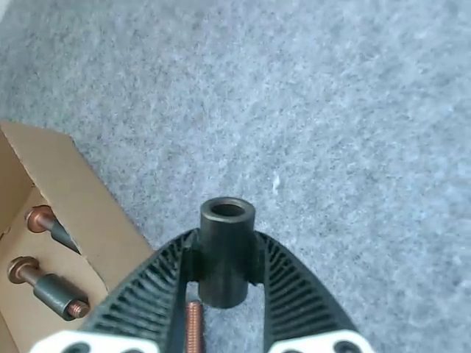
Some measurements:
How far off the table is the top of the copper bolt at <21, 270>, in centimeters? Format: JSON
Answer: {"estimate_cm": 2.1}
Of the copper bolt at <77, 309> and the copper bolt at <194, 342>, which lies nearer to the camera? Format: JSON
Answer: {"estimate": "copper bolt at <194, 342>"}
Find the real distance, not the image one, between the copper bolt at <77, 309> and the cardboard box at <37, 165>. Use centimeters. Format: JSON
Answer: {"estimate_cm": 9.5}
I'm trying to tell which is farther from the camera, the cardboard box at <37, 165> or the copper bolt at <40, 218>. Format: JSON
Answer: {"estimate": "copper bolt"}
